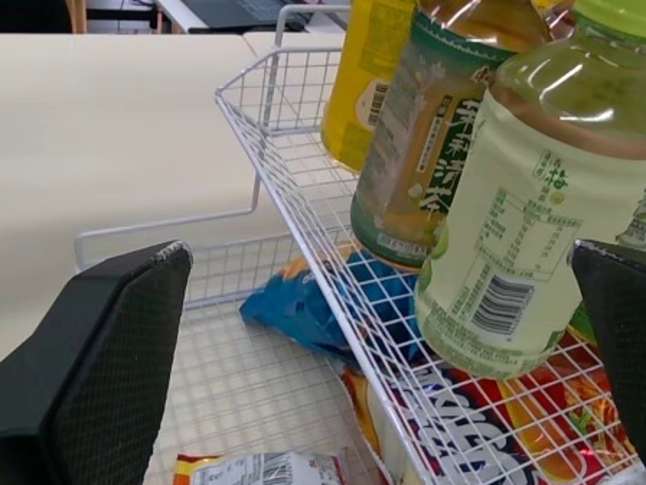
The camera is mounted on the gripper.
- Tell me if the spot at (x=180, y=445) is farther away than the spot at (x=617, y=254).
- Yes.
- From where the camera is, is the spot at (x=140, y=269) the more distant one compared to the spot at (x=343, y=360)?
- No.
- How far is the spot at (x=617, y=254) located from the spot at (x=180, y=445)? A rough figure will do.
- 30 centimetres.
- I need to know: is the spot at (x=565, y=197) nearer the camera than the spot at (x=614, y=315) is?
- No.
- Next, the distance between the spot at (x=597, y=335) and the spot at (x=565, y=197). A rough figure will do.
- 8 centimetres.
